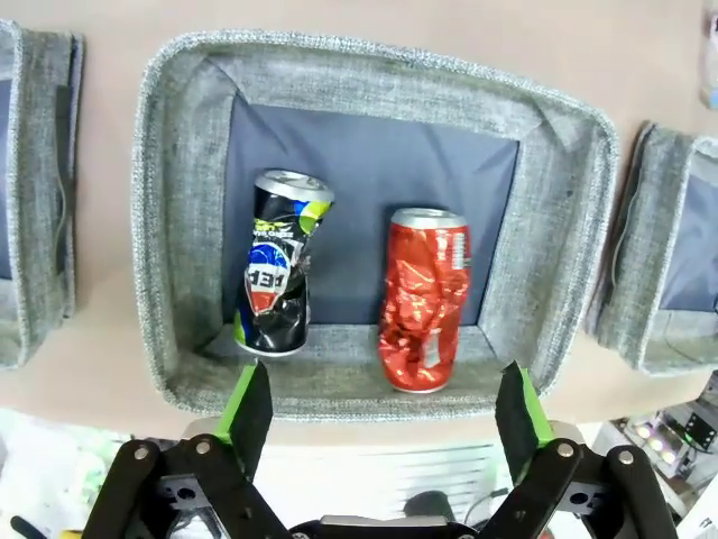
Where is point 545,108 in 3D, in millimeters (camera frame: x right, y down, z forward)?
(126, -116, 250)

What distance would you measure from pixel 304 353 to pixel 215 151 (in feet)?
0.534

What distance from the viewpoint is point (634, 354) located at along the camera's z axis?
295 mm

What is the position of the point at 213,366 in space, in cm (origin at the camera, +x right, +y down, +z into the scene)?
(-11.0, 6.6, 27.8)

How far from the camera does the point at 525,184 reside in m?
0.290

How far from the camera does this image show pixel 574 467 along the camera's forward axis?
3.33 inches

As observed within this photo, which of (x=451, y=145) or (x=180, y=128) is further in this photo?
(x=451, y=145)

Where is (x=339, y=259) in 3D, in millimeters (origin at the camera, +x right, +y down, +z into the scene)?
(-19, -11, 293)

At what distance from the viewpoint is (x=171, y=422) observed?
0.323m

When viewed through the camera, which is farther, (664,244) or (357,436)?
(357,436)

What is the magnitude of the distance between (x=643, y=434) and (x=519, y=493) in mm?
2480

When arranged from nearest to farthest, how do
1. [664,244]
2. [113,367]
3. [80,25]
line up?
[80,25]
[664,244]
[113,367]

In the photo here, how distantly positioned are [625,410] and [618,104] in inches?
14.89

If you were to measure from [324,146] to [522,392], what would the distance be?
0.203 m

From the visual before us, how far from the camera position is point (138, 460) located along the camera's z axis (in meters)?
0.088

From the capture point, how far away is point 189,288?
26.6cm

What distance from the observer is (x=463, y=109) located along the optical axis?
0.263 m

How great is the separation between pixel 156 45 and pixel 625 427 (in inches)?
101.02

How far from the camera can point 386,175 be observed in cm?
27.6

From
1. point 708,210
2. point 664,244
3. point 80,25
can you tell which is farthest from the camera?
point 708,210

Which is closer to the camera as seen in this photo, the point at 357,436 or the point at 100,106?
the point at 100,106

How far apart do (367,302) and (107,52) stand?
0.270 metres

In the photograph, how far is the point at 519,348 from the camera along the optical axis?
0.312 meters
